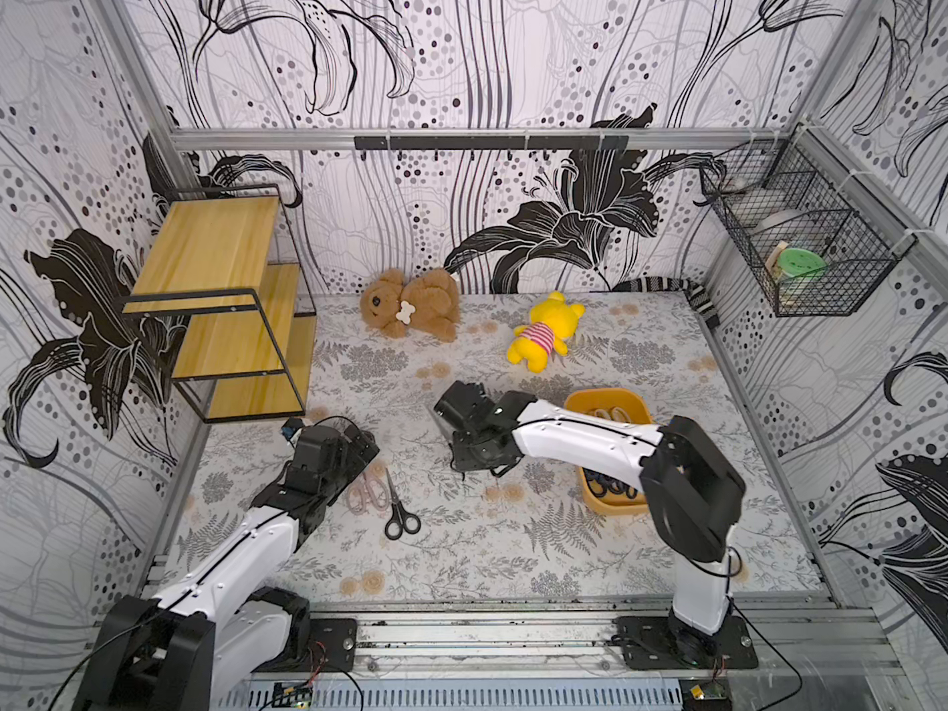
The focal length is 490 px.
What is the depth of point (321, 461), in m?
0.687
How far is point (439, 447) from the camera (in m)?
0.976
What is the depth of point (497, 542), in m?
0.852
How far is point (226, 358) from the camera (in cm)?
89.8
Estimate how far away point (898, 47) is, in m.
0.740
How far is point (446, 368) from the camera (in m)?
1.102
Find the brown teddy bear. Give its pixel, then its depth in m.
(428, 306), 1.080 m
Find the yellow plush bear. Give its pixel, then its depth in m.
(553, 322), 1.093 m
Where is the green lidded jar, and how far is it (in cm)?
(795, 261), 81.2 cm
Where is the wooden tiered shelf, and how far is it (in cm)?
(230, 263), 80.8 cm
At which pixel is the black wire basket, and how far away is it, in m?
(817, 243), 0.828 m
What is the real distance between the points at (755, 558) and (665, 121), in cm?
80.5
